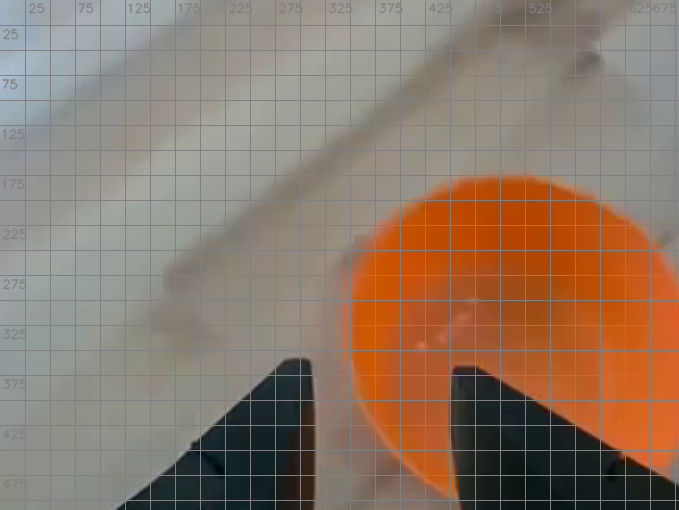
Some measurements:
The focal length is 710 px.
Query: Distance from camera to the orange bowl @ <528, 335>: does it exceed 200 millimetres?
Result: yes
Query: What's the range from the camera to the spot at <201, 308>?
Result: around 281 millimetres
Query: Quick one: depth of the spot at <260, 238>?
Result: around 294 millimetres
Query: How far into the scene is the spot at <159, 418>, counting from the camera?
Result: around 263 millimetres
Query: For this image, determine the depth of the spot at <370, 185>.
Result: around 307 millimetres
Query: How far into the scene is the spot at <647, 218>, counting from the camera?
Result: around 308 millimetres
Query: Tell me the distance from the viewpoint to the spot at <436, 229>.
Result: around 275 millimetres
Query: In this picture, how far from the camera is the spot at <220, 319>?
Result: around 279 millimetres
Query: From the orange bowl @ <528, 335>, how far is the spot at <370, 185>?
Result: around 90 millimetres
